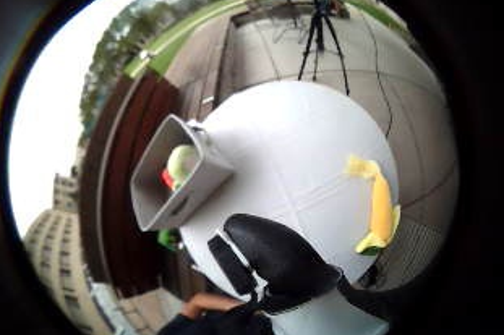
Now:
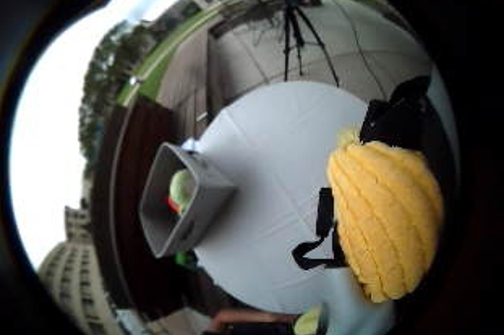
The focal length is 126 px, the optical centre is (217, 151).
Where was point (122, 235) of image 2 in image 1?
[109, 206]
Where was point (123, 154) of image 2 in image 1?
[123, 125]
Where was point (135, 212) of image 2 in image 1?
[124, 186]
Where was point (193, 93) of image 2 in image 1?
[203, 75]
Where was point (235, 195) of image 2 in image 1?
[231, 179]
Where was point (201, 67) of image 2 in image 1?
[216, 51]
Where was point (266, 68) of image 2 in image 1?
[281, 66]
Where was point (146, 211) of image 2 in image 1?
[138, 183]
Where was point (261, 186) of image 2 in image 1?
[260, 174]
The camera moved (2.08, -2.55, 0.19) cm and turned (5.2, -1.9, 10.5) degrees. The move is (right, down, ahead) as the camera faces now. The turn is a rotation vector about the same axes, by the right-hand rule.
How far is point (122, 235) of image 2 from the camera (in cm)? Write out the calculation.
Same point in image 1: (109, 206)
Lens distortion: too large to triangulate
Estimated depth ≈ 73.2 cm
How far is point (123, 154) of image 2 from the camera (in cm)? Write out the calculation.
Same point in image 1: (123, 125)
Lens distortion: too large to triangulate
Estimated depth ≈ 101.2 cm
